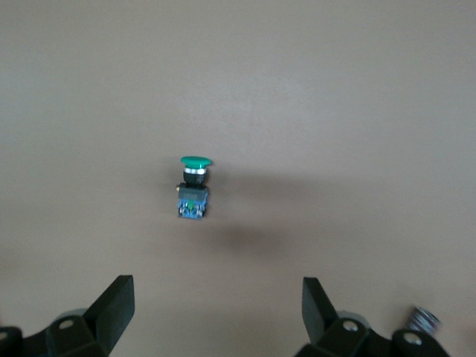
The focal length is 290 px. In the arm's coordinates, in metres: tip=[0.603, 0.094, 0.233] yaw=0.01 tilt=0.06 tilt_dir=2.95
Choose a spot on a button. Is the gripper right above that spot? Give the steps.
Button: pixel (193, 190)
Where the gripper would land: (241, 206)
Error right in the picture ≈ -0.059 m
Error up in the picture ≈ 0.025 m
Picture right, in the arm's axes = (cos(yaw), sin(yaw)) = (cos(0.01), sin(0.01)) = (1.000, 0.010)
Picture up, in the arm's axes = (-sin(yaw), cos(yaw)) = (-0.010, 1.000)
Move = error right × picture right + error up × picture up = -0.059 × (1.000, 0.010) + 0.025 × (-0.010, 1.000) = (-0.059, 0.024) m
Target = tip + move = (0.603, 0.094) + (-0.059, 0.024) = (0.544, 0.118) m
Distance to move = √((-0.059)² + 0.024²) = 0.064 m
Lined up (within 0.02 m)? 0.064 ≥ 0.02, so no
